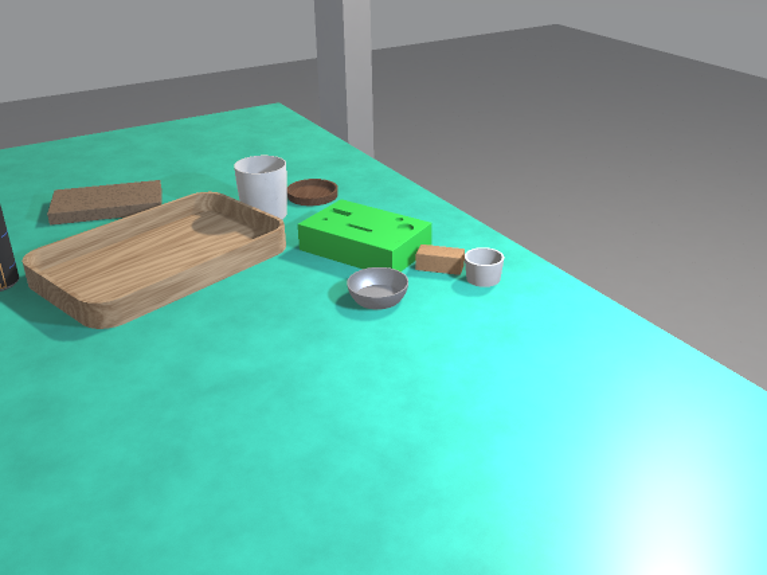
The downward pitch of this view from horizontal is 30°.
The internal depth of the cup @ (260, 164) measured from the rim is 8.0 centimetres.
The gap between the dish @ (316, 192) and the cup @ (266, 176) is 2.4 centimetres.
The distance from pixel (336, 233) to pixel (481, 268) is 20.5 centimetres.
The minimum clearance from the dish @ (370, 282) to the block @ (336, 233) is 1.4 centimetres.
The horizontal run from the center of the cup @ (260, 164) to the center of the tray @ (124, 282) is 19.0 centimetres.
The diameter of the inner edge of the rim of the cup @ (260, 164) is 7.2 centimetres.
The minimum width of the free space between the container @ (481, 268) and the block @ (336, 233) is 7.6 centimetres.
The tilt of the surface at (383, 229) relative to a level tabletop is 0°.
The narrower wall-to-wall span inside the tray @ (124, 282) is 18.3 centimetres.
